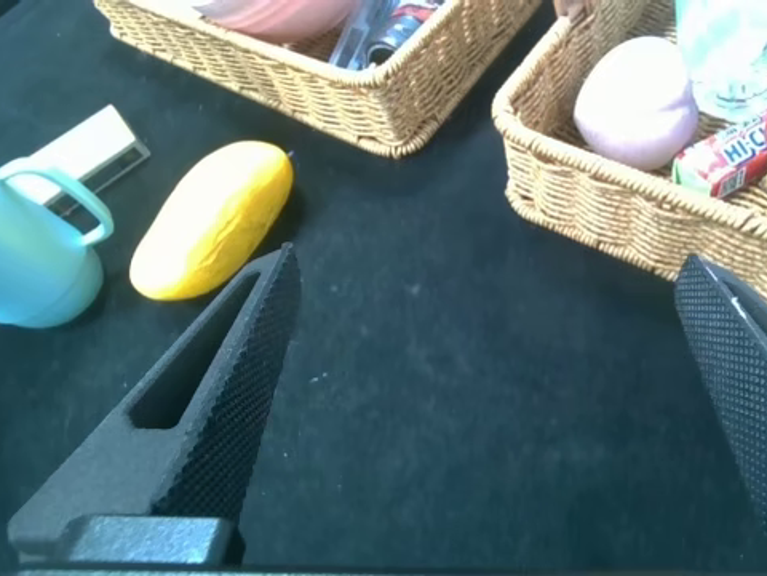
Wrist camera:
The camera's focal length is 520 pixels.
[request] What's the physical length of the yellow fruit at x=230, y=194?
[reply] 11.4 centimeters
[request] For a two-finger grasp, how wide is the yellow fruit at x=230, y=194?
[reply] 5.7 centimeters
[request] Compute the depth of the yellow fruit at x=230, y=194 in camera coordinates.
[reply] 30.9 centimeters
